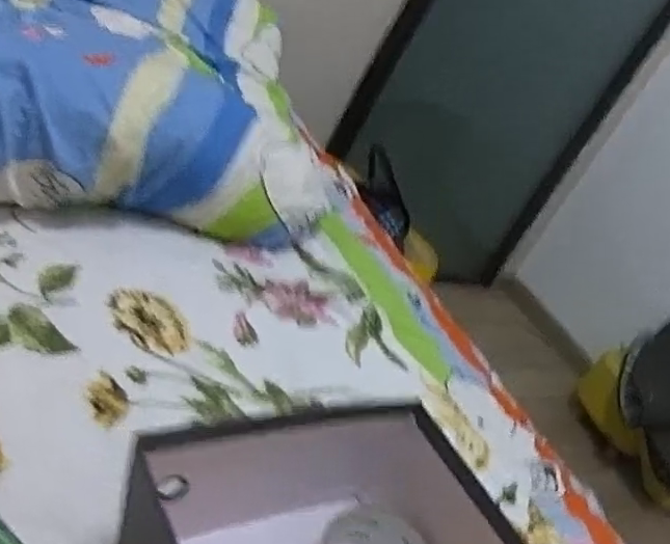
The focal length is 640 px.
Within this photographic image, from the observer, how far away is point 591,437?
1.723 m

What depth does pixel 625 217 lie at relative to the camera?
1.935 metres

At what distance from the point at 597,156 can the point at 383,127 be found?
847 mm

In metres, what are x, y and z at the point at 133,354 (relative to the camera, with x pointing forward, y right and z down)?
(0.528, -0.174, 0.064)

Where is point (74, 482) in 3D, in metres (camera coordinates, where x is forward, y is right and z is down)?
(0.401, -0.186, 0.134)

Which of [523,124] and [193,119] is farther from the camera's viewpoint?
[523,124]

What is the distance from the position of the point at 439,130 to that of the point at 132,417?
1429mm

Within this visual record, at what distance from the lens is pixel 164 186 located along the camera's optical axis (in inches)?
25.78

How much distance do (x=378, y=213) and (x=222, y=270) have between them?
0.690 m

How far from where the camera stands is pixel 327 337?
647 millimetres

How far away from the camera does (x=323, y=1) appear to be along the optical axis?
1347 mm

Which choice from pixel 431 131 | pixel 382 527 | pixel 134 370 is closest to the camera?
pixel 382 527

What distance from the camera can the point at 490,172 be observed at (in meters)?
1.931

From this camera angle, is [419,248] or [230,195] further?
[419,248]

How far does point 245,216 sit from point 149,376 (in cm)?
25.0

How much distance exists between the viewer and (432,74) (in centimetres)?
160.1

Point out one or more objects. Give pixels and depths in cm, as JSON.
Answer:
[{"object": "bed", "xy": [223, 338], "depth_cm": 59.1}]

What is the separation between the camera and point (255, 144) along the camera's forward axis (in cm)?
70.9
